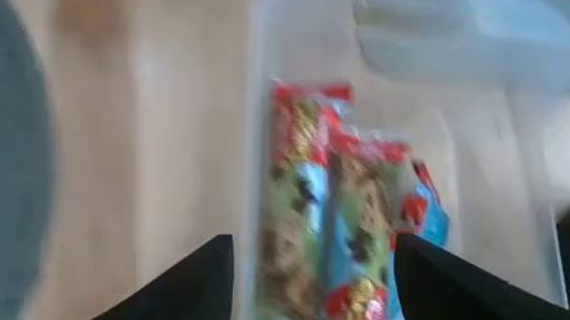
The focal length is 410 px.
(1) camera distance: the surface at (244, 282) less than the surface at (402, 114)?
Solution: Yes
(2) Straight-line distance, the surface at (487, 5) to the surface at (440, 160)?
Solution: ~84 millimetres
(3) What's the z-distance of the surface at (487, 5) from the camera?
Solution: ~199 millimetres
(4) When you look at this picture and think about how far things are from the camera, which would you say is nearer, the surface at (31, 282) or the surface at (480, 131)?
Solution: The surface at (31, 282)
